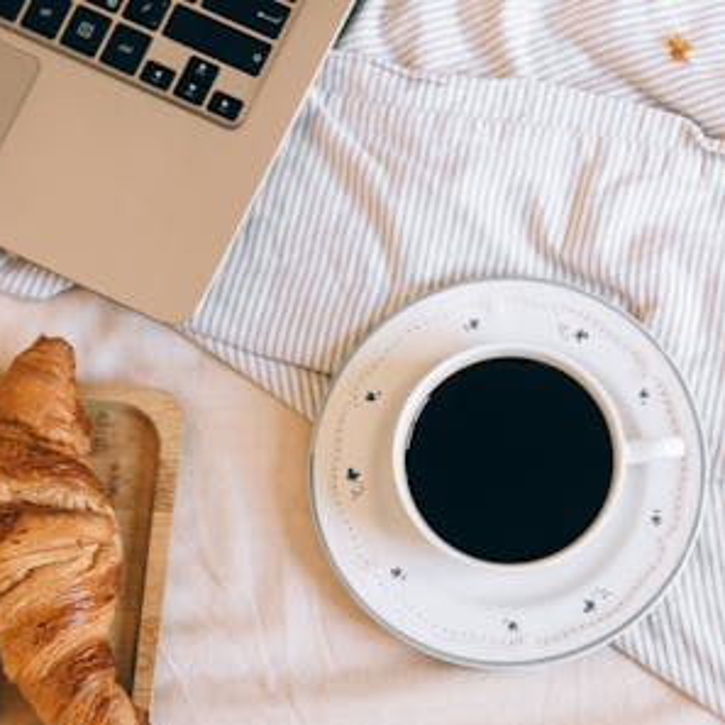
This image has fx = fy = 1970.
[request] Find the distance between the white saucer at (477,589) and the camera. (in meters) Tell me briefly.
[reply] I'd estimate 0.845 m.
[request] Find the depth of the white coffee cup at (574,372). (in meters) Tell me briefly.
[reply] About 0.806 m.
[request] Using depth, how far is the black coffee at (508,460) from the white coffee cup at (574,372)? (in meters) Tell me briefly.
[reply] Around 0.045 m, point to point.
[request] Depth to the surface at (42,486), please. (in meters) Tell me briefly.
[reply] Somewhere near 0.833 m.
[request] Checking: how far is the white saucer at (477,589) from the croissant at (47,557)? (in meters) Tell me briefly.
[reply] Roughly 0.184 m in a straight line.
